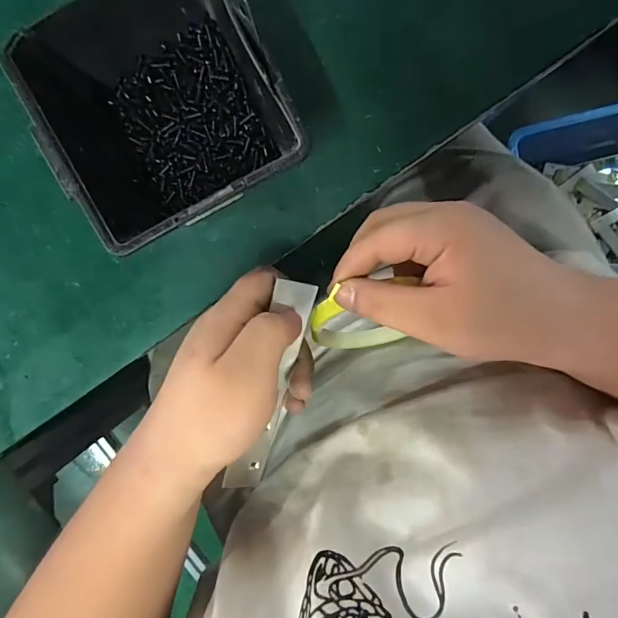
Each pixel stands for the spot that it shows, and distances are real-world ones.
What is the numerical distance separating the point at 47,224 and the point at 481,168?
0.398 metres

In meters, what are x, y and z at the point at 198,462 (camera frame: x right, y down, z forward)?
(-0.057, 0.079, 0.207)

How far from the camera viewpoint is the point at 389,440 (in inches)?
9.81

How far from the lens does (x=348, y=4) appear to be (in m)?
0.268

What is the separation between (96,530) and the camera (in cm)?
21.6

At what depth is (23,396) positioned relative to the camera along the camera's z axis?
29.1 cm

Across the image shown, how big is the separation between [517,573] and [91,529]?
0.689ft

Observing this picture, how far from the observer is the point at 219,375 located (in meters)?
0.199

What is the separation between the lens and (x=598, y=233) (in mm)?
952

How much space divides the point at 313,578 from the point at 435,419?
0.358 ft

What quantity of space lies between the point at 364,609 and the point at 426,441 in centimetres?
9.1

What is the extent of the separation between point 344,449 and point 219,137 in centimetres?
21.2

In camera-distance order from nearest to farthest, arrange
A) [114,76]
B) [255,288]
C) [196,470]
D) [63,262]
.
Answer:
[196,470]
[255,288]
[114,76]
[63,262]

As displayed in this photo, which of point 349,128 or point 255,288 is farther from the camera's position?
point 349,128

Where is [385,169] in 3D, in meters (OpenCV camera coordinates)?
(0.048, -0.087, 0.270)

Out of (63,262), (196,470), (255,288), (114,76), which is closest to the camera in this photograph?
(196,470)

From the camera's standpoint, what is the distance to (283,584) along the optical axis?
0.707 feet

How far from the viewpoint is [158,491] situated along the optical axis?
0.678 feet

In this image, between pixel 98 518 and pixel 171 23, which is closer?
pixel 98 518

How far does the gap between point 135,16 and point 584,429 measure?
1.112 ft

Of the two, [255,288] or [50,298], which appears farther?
[50,298]

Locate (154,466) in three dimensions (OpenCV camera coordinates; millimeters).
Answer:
(-80, 82, 209)

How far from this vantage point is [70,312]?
286mm
